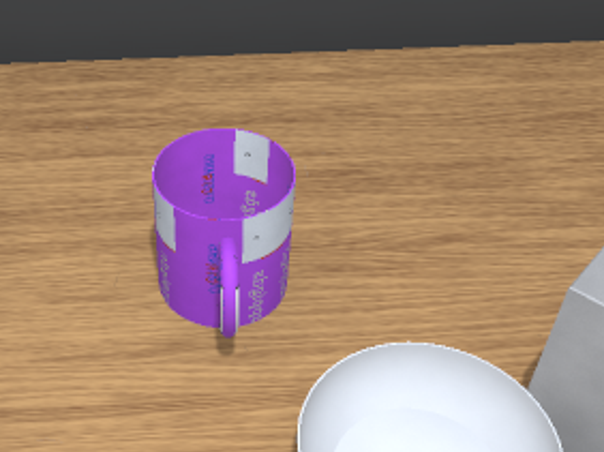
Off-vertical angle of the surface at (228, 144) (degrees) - 0 deg
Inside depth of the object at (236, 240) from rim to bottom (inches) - 3.3 inches
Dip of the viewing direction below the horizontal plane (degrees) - 43 deg
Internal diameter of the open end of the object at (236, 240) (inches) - 3.1 inches
